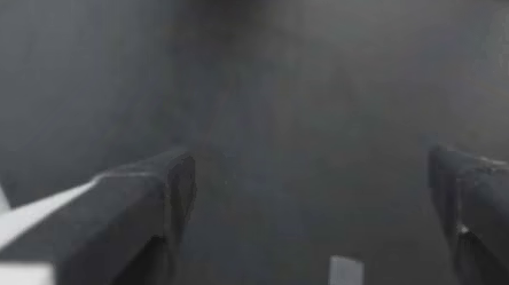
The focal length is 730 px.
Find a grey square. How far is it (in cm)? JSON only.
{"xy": [346, 272], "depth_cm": 39.2}
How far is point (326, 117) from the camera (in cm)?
45.5
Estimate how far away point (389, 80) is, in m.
0.496
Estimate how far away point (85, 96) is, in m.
0.401
